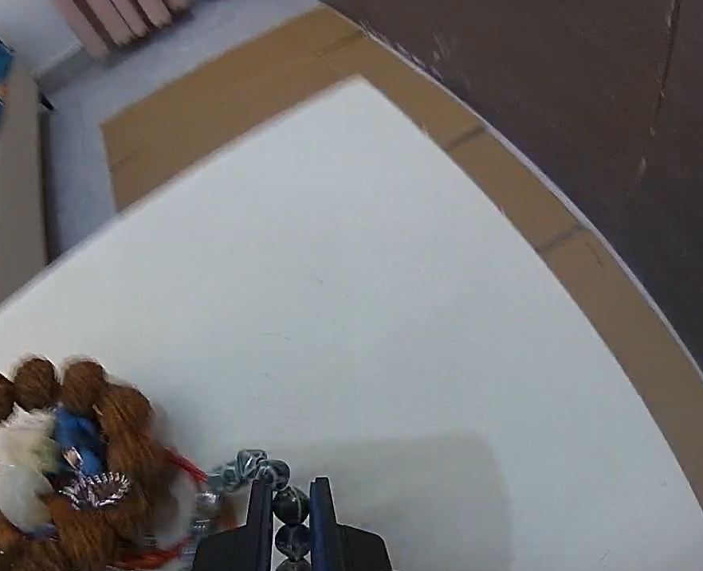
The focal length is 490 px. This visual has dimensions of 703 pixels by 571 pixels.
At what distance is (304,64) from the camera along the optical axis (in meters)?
1.062

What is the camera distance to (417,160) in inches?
8.23

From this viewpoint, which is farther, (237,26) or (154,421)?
(237,26)

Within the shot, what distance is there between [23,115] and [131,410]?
1.265 m

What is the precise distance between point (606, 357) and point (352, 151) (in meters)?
0.139

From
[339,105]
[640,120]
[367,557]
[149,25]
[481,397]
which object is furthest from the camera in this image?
[149,25]

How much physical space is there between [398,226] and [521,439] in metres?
0.094

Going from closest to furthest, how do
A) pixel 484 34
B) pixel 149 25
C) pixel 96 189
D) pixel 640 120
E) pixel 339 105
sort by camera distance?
pixel 339 105
pixel 640 120
pixel 484 34
pixel 96 189
pixel 149 25

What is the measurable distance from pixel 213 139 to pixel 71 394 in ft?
3.072

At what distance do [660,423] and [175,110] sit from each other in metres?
1.162

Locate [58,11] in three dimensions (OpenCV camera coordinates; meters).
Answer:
(-0.882, -0.945, 1.201)

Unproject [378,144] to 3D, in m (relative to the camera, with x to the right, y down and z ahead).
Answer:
(0.013, -0.065, 0.219)

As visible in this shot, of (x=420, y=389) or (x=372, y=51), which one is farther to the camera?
(x=372, y=51)

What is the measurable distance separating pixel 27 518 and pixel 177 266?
0.416 feet

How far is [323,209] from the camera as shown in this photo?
0.208 meters

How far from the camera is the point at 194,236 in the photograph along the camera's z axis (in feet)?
0.721

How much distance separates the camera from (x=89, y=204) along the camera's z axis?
3.295ft

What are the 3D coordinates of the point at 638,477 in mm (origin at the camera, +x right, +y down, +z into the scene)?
(92, 54, 126)

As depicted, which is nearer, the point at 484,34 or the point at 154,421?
the point at 154,421

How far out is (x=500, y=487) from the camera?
13.6 centimetres

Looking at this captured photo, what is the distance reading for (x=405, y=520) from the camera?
13.8 cm

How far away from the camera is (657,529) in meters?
0.116

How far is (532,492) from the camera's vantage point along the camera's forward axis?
0.437 feet
